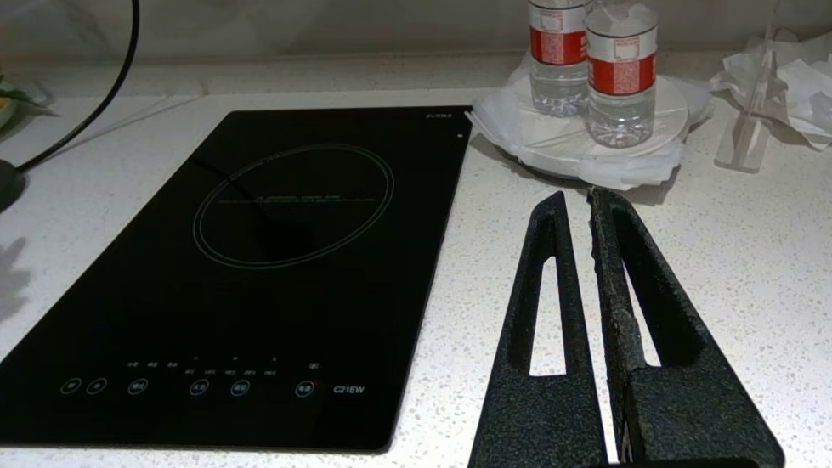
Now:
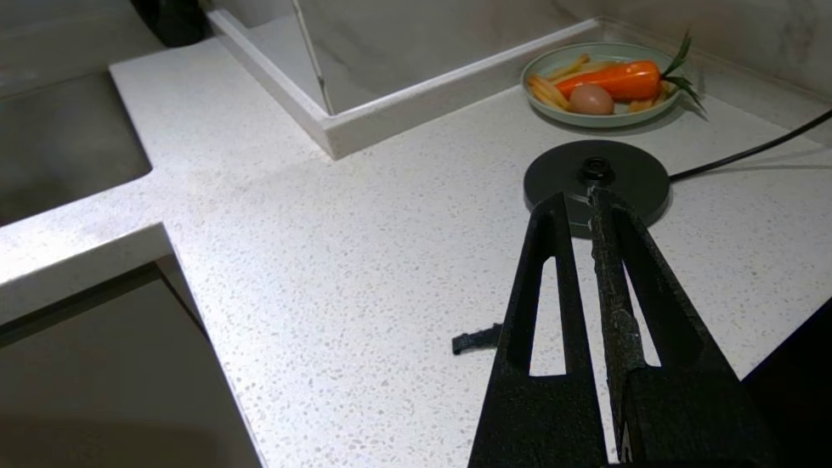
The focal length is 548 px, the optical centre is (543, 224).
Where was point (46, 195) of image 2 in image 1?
out of view
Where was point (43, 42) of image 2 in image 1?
out of view
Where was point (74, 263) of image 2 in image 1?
out of view
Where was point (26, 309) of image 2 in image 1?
out of view
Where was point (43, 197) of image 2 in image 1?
out of view
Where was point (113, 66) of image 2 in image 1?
out of view
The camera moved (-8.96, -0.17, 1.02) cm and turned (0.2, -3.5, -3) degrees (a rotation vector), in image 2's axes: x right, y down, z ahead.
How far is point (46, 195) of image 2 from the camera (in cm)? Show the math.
Same point in image 1: out of view, so can't triangulate
Depth ≈ 82.6 cm
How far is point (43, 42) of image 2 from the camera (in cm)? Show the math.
Same point in image 1: out of view, so can't triangulate
Depth ≈ 84.2 cm
